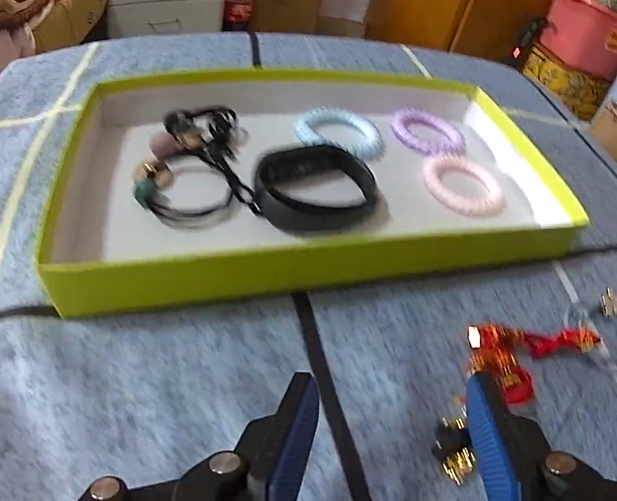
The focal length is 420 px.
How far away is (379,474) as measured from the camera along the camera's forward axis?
0.134 meters

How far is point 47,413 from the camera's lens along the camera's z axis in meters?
0.130

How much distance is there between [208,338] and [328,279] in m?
0.056

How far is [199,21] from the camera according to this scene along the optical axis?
1168 millimetres

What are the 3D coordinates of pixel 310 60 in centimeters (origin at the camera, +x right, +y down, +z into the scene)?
(-0.4, -16.4, 33.5)

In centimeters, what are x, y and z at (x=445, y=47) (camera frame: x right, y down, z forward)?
(35.5, -57.3, 101.8)

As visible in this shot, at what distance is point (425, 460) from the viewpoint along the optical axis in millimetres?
138

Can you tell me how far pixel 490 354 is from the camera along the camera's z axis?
0.532 ft

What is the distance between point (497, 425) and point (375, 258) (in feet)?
0.330

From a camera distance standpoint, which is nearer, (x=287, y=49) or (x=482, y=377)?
(x=482, y=377)

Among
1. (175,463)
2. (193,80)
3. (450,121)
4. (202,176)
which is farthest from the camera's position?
(450,121)

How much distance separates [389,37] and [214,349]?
1.528 m

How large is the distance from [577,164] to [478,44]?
0.874 metres

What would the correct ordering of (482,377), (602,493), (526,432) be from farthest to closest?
(482,377) → (526,432) → (602,493)

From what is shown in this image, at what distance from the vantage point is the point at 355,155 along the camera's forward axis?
0.226 metres

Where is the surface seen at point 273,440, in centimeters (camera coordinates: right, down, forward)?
(-0.9, 4.1, 8.5)

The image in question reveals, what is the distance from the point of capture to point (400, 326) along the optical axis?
0.176 meters

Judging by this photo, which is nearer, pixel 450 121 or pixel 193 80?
pixel 193 80

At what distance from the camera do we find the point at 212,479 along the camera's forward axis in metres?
0.071

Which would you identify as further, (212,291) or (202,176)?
(202,176)

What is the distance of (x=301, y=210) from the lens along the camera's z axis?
0.192m

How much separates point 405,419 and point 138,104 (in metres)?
0.236

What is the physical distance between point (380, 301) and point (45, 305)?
153mm
